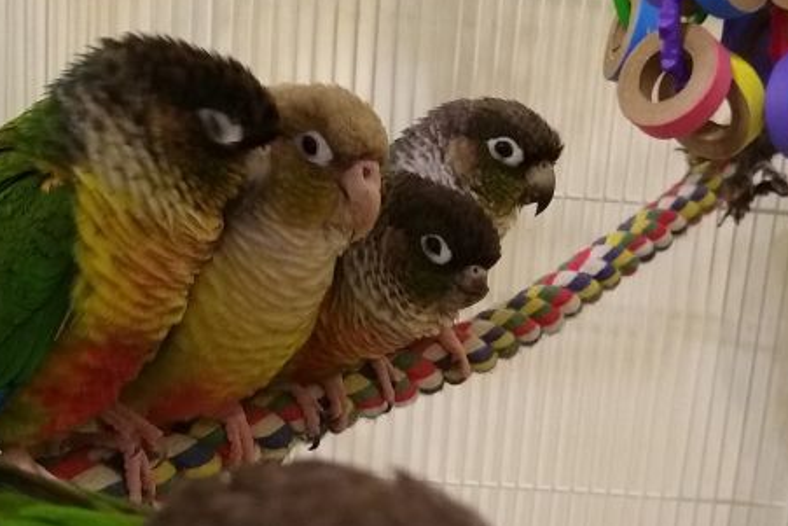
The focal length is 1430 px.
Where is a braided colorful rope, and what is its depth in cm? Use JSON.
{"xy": [432, 357], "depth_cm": 71.9}
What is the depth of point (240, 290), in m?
0.644
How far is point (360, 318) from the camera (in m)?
0.703
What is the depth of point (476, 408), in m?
0.906
